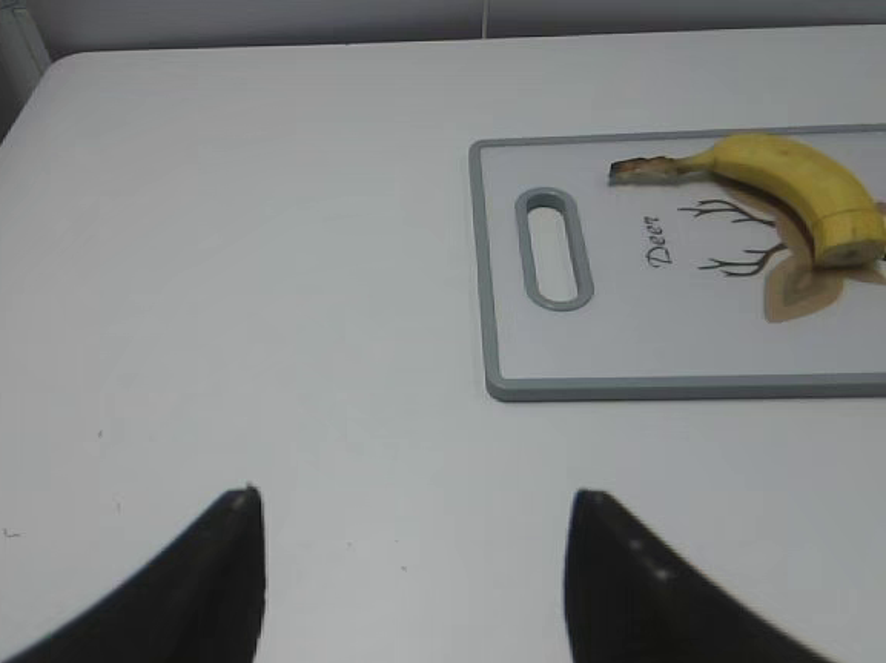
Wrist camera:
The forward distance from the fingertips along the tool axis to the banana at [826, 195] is 349mm.
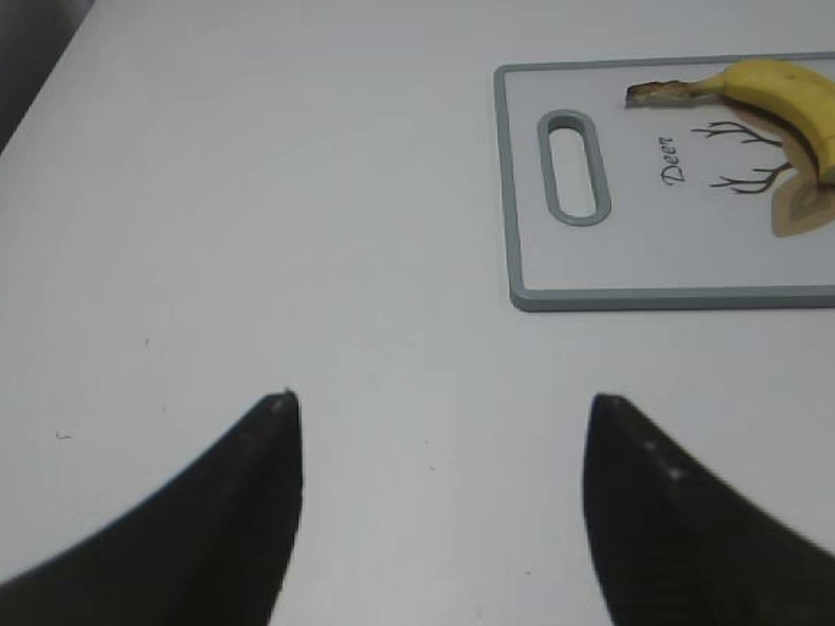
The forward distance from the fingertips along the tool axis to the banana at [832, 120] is 346mm.
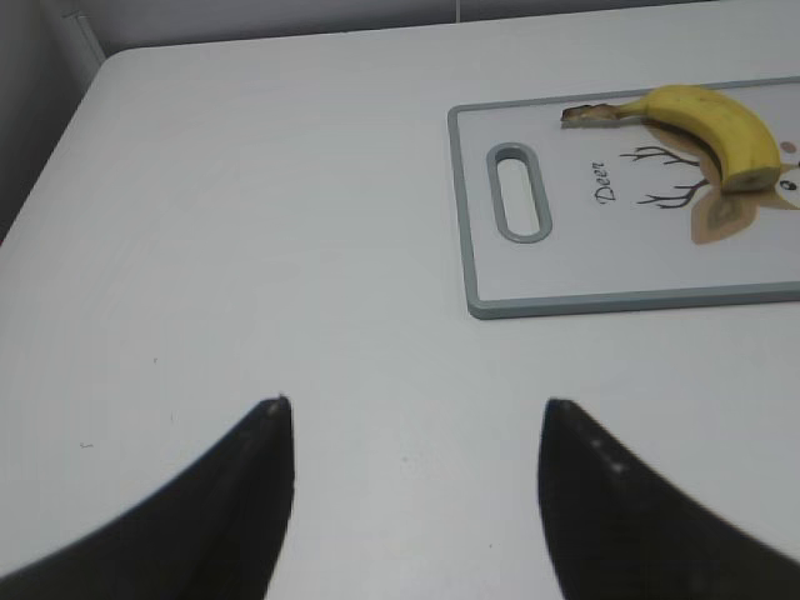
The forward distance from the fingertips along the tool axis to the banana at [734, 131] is 358mm.
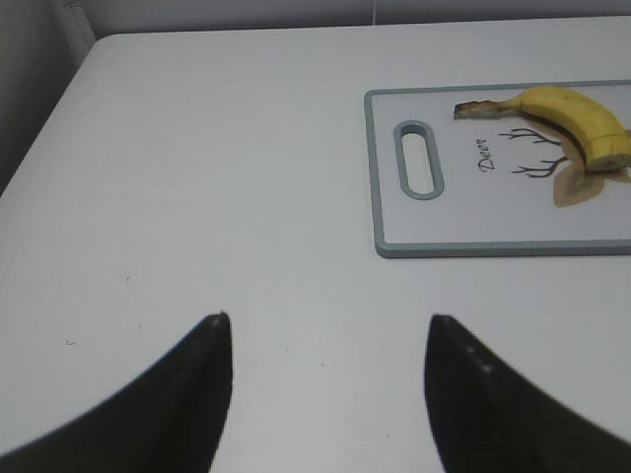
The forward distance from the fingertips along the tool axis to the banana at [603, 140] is 332mm.
